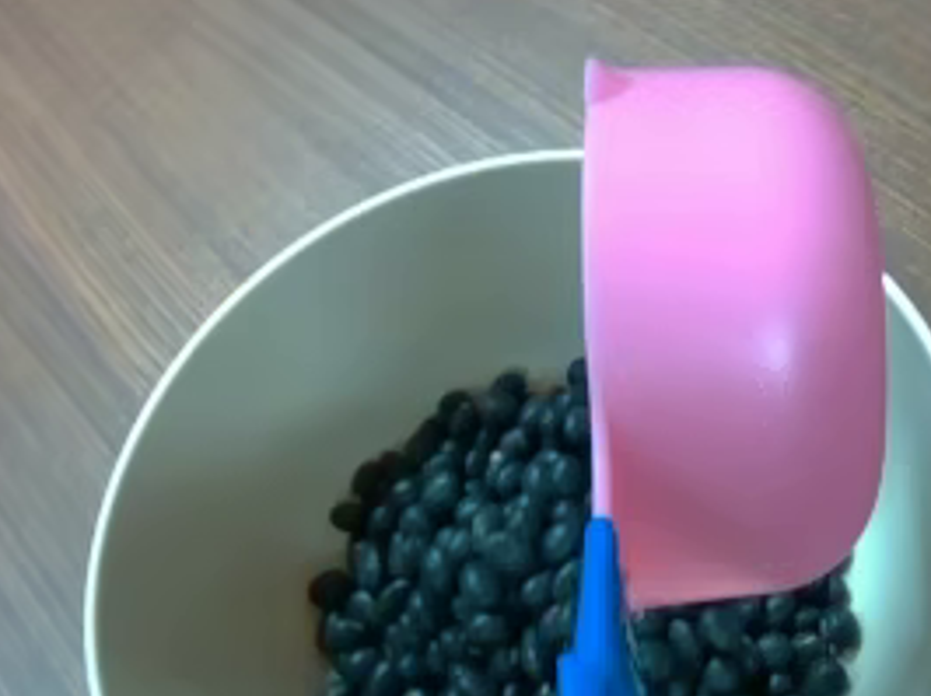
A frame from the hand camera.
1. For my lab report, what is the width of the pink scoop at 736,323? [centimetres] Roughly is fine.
Roughly 3 cm.
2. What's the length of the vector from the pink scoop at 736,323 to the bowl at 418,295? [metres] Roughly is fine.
I get 0.15 m.
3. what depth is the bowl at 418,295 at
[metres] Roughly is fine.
Estimated at 0.26 m.
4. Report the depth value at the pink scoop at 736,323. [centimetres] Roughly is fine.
The camera is 12 cm from the pink scoop at 736,323.
